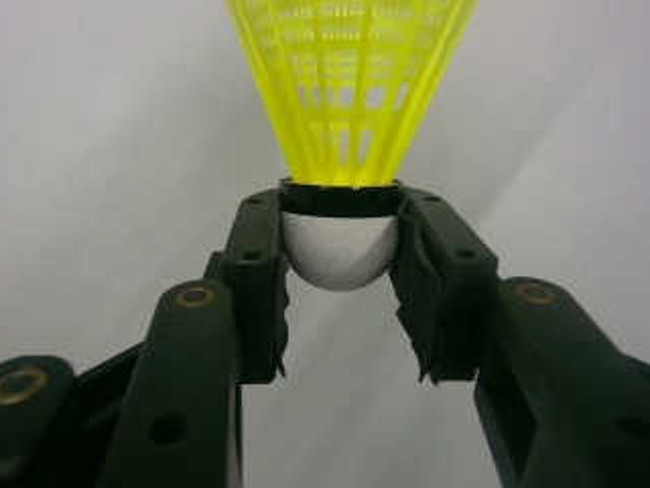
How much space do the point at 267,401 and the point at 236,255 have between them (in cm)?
9.4

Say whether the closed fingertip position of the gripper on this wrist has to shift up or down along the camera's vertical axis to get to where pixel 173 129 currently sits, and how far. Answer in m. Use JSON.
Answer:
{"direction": "up", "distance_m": 0.039}

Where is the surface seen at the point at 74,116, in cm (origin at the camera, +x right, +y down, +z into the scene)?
(-9.7, -4.9, 16.6)

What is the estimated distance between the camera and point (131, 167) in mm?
164

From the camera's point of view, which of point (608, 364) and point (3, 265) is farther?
point (3, 265)

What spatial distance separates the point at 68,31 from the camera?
6.65 inches

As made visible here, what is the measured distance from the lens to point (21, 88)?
0.544 feet

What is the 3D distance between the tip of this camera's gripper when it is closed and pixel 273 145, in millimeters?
71

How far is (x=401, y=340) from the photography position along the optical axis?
6.39 inches

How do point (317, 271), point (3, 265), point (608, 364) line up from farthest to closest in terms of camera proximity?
point (3, 265), point (317, 271), point (608, 364)

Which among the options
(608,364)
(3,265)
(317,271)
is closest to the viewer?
(608,364)

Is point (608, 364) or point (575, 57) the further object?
point (575, 57)

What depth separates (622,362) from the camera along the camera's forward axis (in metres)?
0.062

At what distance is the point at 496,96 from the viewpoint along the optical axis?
0.174 m

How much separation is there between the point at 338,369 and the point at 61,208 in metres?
0.119

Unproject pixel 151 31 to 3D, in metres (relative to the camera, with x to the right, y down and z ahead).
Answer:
(-0.068, -0.084, 0.170)

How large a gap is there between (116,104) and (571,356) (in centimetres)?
17.0

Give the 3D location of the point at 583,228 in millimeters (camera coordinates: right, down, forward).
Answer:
(98, -6, 170)

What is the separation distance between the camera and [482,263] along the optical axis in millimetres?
79

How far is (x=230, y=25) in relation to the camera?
0.172 m

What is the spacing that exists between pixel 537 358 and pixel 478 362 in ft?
0.071

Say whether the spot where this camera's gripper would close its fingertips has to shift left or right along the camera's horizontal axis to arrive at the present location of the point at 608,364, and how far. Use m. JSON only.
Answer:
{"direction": "right", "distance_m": 0.038}

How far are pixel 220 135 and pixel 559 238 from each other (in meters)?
0.134

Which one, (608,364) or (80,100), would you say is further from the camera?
(80,100)

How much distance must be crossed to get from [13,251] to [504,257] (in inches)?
7.24

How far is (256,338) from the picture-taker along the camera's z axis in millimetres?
83

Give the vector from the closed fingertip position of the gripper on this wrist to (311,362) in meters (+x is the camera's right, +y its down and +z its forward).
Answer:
(-0.006, 0.048, 0.052)
